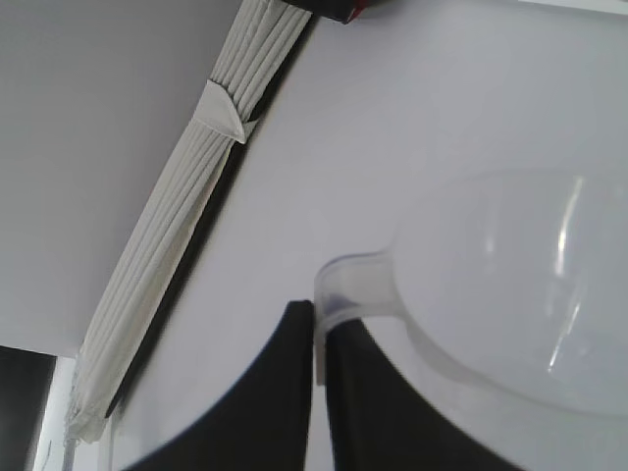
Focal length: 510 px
Which would the camera see as farther away: point column 2, row 17 or point column 263, row 414?

point column 2, row 17

How far from the camera would you say point column 226, row 447 is?

7 cm

Estimate the camera's range to point column 457, row 448.

7 cm

Let me check the distance from point column 226, row 447 to point column 2, row 17.

79 cm

